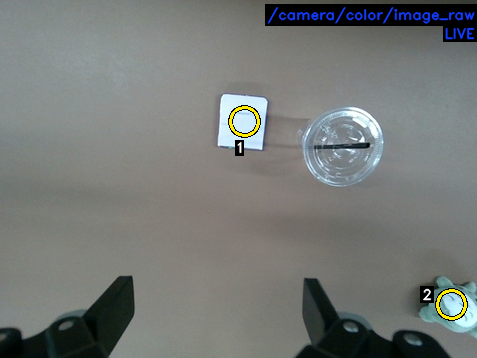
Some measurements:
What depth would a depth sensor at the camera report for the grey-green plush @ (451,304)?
505 millimetres.
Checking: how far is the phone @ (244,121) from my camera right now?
468 millimetres.
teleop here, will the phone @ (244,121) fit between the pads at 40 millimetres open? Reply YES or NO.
NO.
